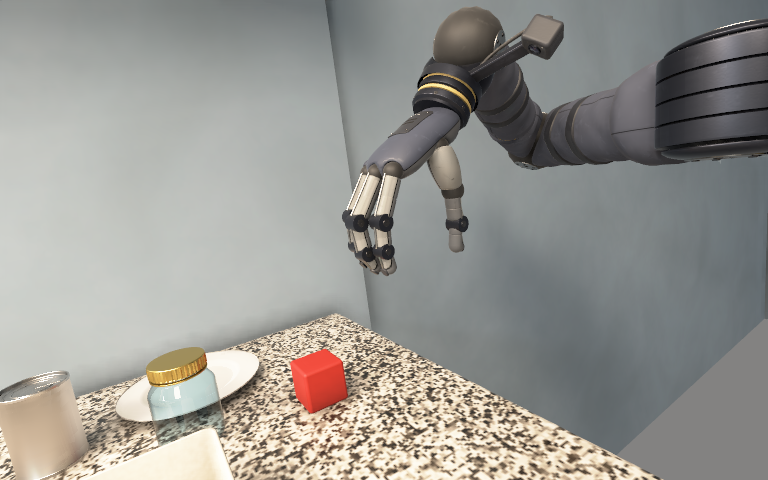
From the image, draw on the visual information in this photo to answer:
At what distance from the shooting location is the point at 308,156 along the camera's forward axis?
0.737 meters

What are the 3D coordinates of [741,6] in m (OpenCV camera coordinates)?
(1.740, -1.136, 1.893)

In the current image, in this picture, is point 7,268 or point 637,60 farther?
point 637,60

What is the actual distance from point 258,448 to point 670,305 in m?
1.881

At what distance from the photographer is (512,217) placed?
1092 millimetres

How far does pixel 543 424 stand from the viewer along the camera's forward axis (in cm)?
37.7

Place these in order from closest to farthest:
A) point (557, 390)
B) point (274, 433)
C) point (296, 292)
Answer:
point (274, 433)
point (296, 292)
point (557, 390)

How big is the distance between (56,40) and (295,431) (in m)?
0.606

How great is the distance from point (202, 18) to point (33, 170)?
335 millimetres

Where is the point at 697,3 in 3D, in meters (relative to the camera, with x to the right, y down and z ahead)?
(1.315, -0.992, 1.632)

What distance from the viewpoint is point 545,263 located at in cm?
118.8

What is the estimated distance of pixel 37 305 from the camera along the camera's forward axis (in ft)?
1.771

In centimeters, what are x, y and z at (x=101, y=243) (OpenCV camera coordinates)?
(-41.7, 0.5, 57.4)

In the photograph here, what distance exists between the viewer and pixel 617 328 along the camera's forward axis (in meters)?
1.451

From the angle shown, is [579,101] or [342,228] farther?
[342,228]

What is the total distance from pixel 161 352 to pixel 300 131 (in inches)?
17.51

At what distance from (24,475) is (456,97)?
1.852ft

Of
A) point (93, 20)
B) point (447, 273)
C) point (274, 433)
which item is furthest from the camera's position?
point (447, 273)

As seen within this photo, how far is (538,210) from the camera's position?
1.152 meters

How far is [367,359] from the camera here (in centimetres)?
56.1

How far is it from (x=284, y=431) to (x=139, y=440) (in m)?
0.170

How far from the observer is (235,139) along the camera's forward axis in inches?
26.18

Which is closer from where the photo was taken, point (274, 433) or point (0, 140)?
point (274, 433)
